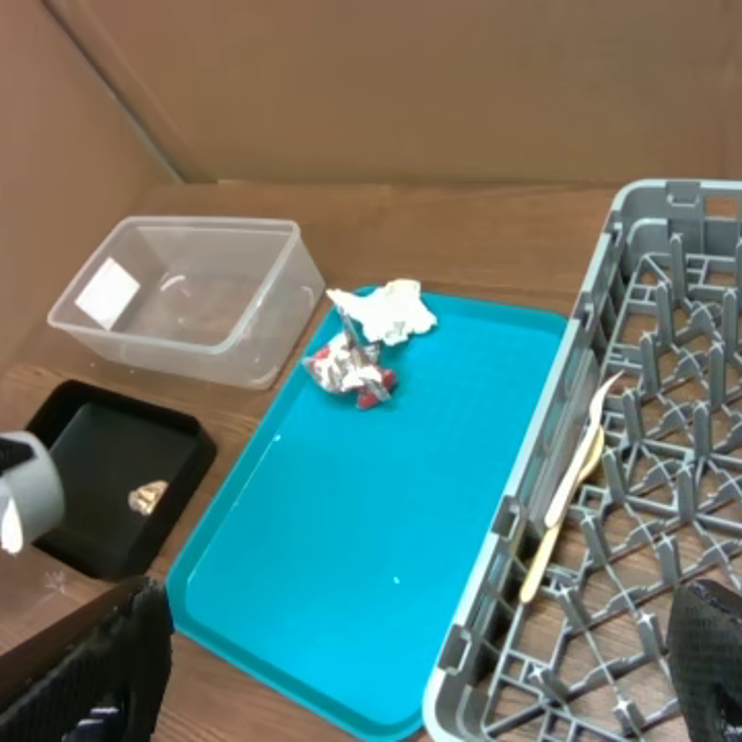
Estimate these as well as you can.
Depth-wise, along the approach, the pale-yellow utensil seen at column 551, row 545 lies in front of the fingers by 34 centimetres.
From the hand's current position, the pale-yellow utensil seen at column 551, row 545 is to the right.
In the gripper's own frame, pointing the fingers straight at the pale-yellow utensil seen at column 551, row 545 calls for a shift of 10 centimetres to the right and 26 centimetres down.
